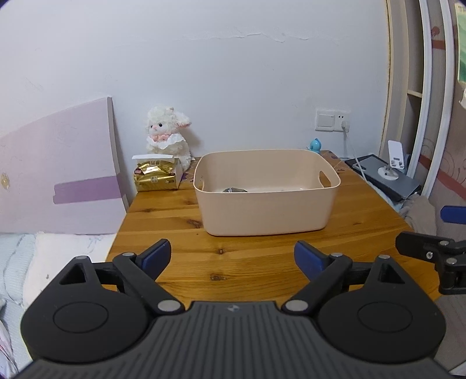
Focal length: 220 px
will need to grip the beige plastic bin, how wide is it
260 mm.
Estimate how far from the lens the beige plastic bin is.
375 mm.
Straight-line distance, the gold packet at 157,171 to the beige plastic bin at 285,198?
395 mm.
